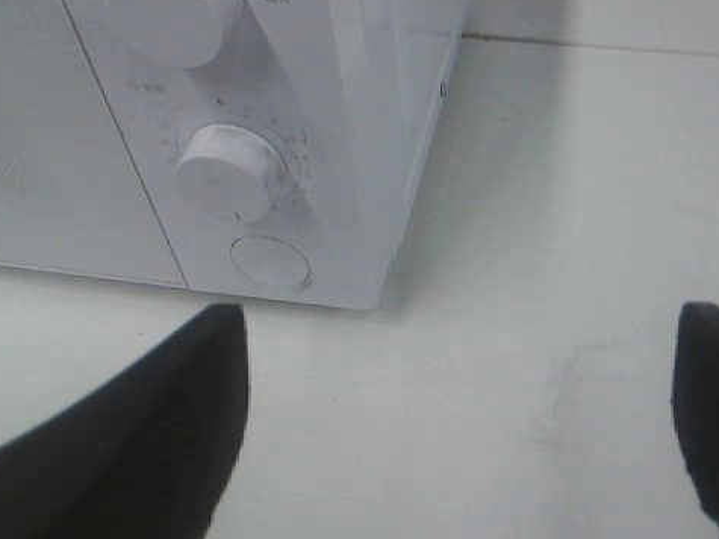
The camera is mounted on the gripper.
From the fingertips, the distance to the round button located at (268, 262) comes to twenty-three centimetres.
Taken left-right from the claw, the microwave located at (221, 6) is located seven centimetres left.
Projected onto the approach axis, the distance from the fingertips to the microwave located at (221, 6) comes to thirteen centimetres.
